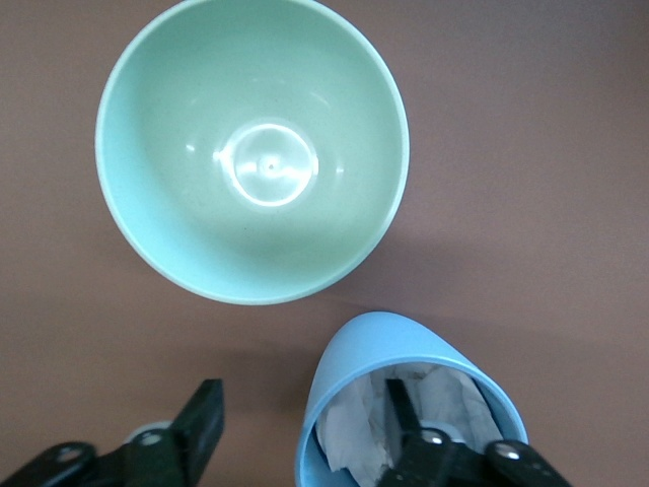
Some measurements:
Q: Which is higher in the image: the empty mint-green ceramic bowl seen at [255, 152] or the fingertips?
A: the empty mint-green ceramic bowl seen at [255, 152]
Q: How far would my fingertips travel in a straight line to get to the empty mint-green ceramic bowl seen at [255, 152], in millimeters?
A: about 125 millimeters
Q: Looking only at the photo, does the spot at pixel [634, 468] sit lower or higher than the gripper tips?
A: lower
